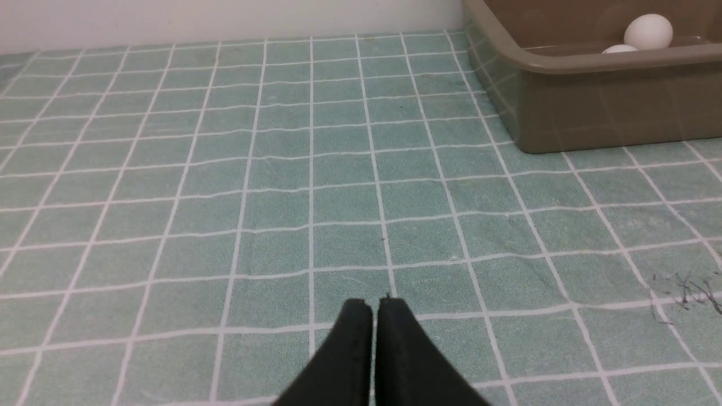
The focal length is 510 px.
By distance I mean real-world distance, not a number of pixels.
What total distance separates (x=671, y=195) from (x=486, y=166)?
125 mm

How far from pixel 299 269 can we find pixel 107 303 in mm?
109

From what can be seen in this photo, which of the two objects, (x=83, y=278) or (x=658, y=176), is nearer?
(x=83, y=278)

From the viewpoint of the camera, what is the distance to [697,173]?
14.48 inches

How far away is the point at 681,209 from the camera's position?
0.340 metres

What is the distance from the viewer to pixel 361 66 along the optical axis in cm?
49.7

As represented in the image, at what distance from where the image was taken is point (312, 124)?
0.422 m

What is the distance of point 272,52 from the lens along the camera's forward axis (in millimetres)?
520

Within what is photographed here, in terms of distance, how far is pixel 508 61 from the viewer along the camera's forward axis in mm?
319

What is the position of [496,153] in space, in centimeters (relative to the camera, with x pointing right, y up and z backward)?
(10.2, 4.3, -39.0)

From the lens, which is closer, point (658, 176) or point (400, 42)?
point (658, 176)

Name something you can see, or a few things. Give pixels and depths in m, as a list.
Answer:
- ball [648,30]: 0.477 m

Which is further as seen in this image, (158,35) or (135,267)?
(158,35)

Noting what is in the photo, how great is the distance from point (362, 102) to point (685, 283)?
0.278 m

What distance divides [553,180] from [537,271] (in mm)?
91

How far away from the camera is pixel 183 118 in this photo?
431 millimetres

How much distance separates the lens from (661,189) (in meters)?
0.356

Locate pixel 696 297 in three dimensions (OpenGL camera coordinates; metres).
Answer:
(0.187, -0.049, -0.287)
